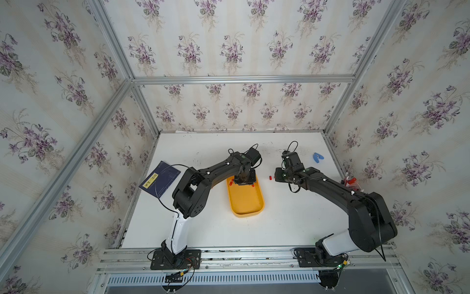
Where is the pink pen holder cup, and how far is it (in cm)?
(351, 182), 86.1 cm
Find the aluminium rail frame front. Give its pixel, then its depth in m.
(271, 261), 0.749 m
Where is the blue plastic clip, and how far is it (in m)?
(316, 156), 1.082 m
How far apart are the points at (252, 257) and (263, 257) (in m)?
0.045
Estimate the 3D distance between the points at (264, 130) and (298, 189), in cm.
61.4
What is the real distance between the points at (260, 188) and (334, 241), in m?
0.425
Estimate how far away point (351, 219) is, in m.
0.463
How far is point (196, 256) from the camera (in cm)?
75.1
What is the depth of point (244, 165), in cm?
68.1
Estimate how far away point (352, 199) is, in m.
0.475
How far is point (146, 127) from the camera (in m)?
1.146
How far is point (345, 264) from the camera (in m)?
0.710
